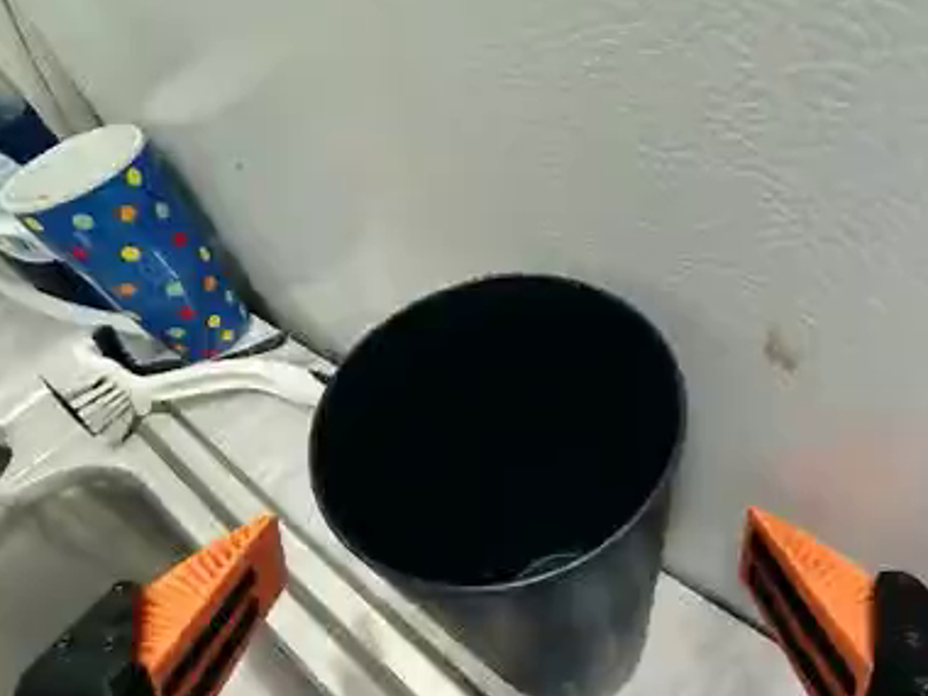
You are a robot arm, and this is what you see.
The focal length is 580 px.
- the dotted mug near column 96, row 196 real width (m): 0.079
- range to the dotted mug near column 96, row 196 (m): 0.320
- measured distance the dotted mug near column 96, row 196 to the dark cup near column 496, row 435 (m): 0.286
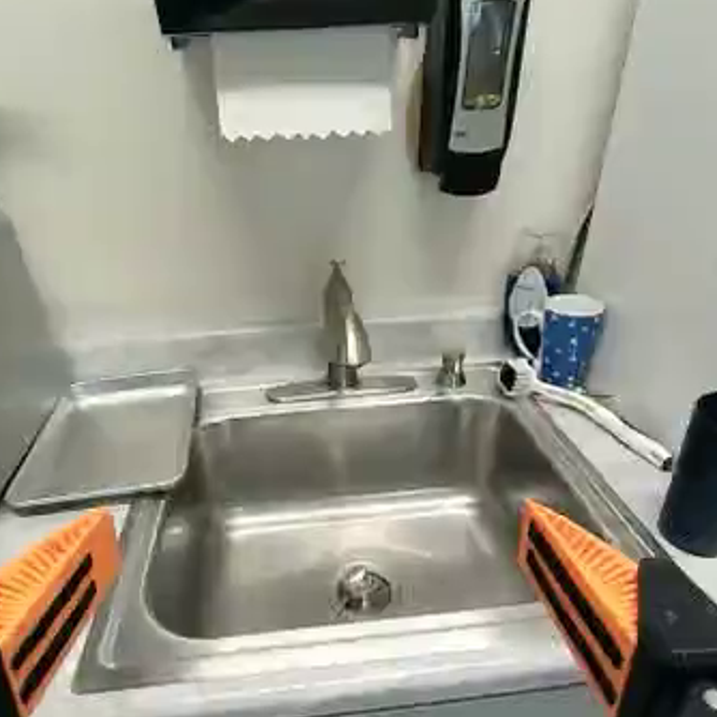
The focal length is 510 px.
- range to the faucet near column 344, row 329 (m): 0.790
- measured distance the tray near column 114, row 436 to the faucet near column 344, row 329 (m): 0.398
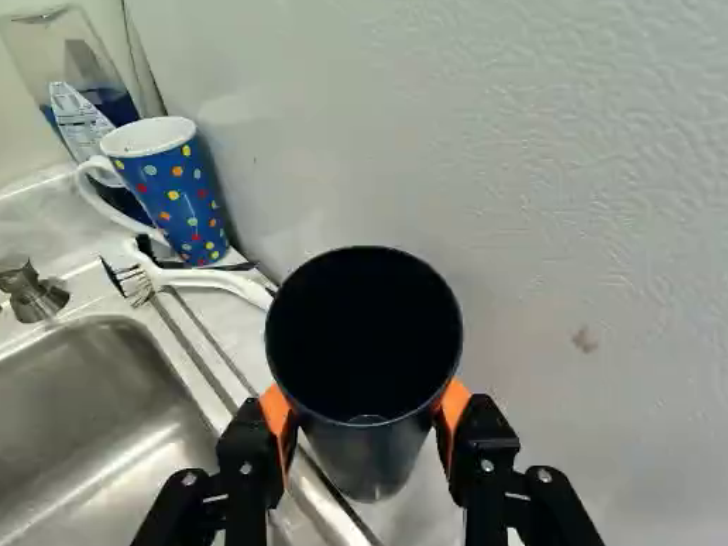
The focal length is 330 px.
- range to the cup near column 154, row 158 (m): 0.303
